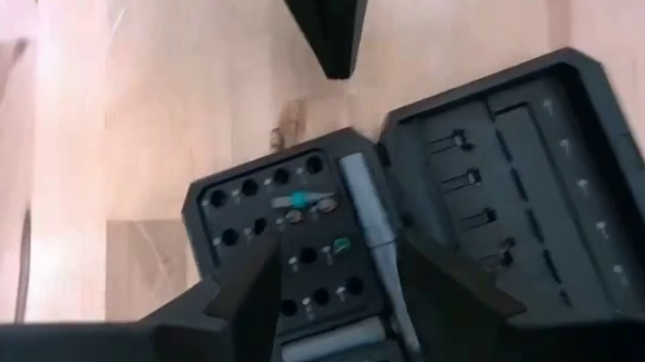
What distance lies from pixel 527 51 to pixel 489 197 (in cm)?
7.3

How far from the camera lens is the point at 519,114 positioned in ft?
0.513

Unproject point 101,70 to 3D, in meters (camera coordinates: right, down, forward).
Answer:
(-0.118, -0.059, 0.189)

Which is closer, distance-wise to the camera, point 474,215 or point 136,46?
point 474,215

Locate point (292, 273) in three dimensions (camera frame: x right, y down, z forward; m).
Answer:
(-0.012, 0.038, 0.148)

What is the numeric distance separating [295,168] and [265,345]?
84 millimetres

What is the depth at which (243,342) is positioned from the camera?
0.065 m

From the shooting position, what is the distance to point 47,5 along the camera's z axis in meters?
0.197

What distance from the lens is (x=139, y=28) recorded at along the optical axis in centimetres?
18.9

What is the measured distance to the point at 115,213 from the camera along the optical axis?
0.178 meters

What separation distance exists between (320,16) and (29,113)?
173 mm

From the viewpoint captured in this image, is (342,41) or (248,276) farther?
(342,41)

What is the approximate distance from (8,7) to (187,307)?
0.241 m

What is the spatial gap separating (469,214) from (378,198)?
37 millimetres

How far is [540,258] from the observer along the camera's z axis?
0.474 feet

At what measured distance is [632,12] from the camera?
0.167 meters

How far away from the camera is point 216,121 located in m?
0.179

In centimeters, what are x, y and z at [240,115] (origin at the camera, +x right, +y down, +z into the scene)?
(-4.1, -3.2, 17.8)

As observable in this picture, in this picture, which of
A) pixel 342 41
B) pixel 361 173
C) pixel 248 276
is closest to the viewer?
pixel 248 276

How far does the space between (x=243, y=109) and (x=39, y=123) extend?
0.114 meters

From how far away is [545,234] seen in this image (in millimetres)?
145

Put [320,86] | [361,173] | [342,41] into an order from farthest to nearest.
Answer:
[320,86] → [361,173] → [342,41]
